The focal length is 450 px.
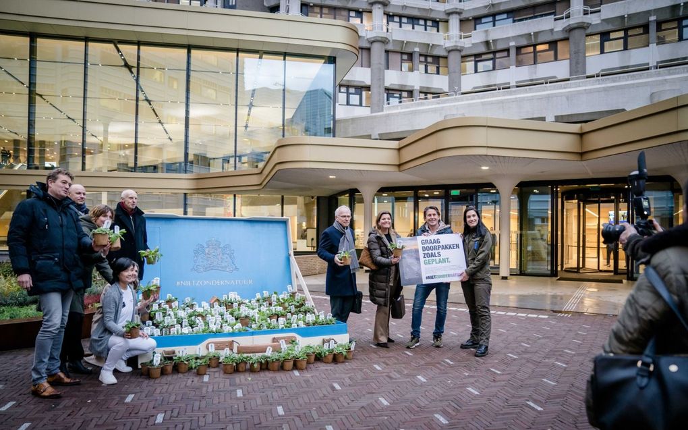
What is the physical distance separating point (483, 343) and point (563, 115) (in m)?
14.9

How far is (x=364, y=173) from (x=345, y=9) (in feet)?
83.2

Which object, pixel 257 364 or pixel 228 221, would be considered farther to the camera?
pixel 228 221

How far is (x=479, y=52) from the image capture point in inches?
1403

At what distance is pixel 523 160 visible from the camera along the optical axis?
39.5 feet

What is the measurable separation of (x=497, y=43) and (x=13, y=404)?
3701 cm

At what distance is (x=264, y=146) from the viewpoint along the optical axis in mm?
19938

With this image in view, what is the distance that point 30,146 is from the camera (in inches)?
749

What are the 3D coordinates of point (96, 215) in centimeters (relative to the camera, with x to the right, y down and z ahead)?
(-290, 0, 533)

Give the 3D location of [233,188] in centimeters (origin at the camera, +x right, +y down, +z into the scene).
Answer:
(-448, -107, 1847)

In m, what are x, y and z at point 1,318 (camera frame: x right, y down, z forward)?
(-4.95, 1.49, 6.57)

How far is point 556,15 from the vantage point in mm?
33250

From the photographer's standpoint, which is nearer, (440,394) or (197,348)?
(440,394)

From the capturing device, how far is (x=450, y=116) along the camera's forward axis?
19984mm

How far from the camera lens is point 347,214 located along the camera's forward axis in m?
6.21

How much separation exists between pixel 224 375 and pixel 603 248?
15811 millimetres

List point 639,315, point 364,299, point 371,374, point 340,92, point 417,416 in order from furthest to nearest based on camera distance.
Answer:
1. point 340,92
2. point 364,299
3. point 371,374
4. point 417,416
5. point 639,315

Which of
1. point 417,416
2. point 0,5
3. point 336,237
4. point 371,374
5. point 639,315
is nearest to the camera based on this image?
point 639,315

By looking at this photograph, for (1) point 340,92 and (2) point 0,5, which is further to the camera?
(1) point 340,92

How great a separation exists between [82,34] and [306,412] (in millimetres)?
20088

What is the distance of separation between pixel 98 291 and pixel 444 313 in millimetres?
6255

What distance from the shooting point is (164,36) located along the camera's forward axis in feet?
61.6

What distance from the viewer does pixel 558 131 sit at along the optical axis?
1155 cm
